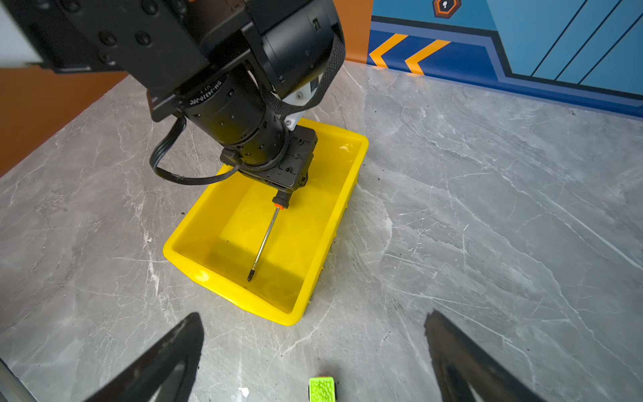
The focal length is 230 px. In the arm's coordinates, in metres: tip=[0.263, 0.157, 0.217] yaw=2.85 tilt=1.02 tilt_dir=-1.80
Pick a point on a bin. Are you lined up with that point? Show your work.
Bin: pixel (362, 146)
Going straight down, the gripper lands at: (329, 334)
Gap right in the image ≈ 0.056 m
Gap up in the image ≈ 0.206 m
Image right, in the arm's axes = (cos(yaw), sin(yaw)) = (cos(2.85), sin(2.85)) = (-0.958, 0.287)
Image up, in the arm's axes = (-sin(yaw), cos(yaw)) = (-0.287, -0.958)
Move = gap right * image right + gap up * image up = 0.056 * (-0.958, 0.287) + 0.206 * (-0.287, -0.958) = (-0.113, -0.181) m
New position = tip + move = (0.263, 0.157) + (-0.113, -0.181) = (0.150, -0.024) m
Length of the move = sqrt((-0.113)^2 + (-0.181)^2) = 0.213 m
Lined up (within 0.02 m)? 0.213 >= 0.02, so no
